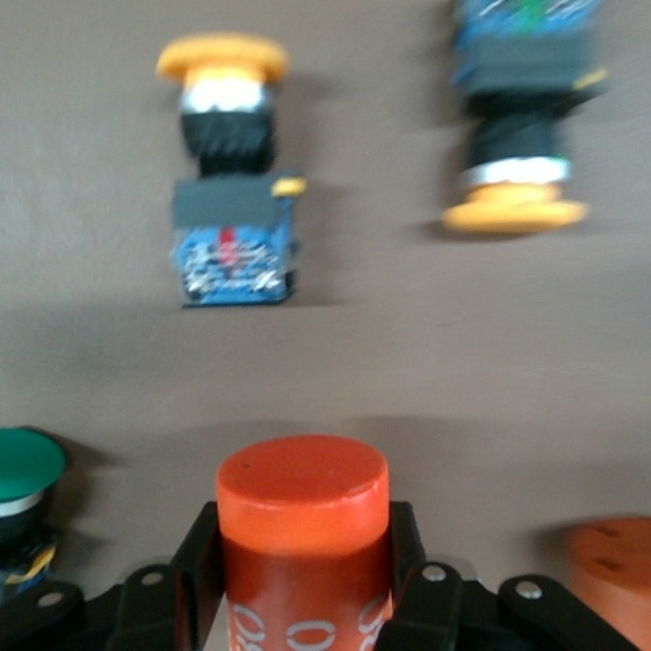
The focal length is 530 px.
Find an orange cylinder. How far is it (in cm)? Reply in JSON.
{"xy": [303, 501], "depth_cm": 12.6}
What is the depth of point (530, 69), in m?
0.148
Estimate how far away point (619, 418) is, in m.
0.187
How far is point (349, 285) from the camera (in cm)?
18.7
